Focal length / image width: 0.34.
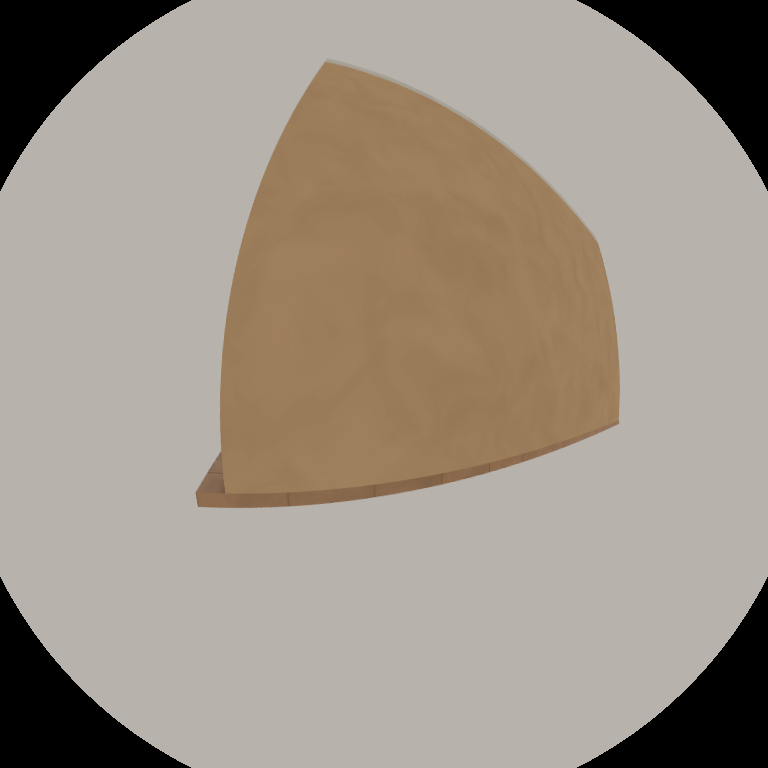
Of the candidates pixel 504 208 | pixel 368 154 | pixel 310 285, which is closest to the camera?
pixel 310 285

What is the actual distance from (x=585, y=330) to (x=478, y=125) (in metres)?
2.080

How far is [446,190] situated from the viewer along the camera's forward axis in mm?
1067

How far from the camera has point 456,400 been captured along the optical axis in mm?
1028

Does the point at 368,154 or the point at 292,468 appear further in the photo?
the point at 368,154

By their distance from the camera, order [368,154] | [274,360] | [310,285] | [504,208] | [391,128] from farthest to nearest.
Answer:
[504,208] > [391,128] > [368,154] > [310,285] > [274,360]

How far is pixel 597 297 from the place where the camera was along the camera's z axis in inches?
82.44

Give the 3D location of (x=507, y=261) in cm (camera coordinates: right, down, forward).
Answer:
(70.4, -69.8, 124.7)

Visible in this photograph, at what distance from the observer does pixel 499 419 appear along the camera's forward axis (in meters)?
1.155

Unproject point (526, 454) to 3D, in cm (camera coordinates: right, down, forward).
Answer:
(80.5, 39.8, 127.4)

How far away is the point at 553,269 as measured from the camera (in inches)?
60.73

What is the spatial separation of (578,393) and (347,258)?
1924 millimetres

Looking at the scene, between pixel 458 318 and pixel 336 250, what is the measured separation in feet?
1.863

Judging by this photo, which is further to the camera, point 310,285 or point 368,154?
point 368,154

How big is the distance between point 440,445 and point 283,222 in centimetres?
101.4

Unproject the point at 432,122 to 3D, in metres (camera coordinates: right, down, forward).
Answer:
(0.326, -1.760, 1.082)

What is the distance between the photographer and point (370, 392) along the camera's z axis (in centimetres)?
85.9

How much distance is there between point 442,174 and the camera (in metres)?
1.066

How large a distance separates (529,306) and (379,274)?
0.983 meters

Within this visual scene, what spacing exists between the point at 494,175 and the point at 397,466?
1975 mm

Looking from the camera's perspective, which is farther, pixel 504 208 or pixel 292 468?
pixel 504 208

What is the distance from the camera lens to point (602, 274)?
236.6cm

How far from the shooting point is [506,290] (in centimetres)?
121.9
